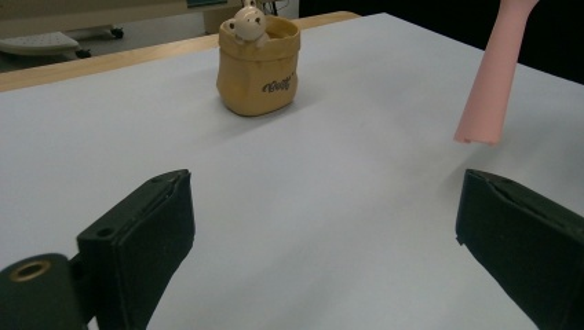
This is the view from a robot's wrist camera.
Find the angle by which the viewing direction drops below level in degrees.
43
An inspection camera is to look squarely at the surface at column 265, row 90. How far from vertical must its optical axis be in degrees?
86
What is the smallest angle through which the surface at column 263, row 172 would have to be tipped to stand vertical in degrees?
90
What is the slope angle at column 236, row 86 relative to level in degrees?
78
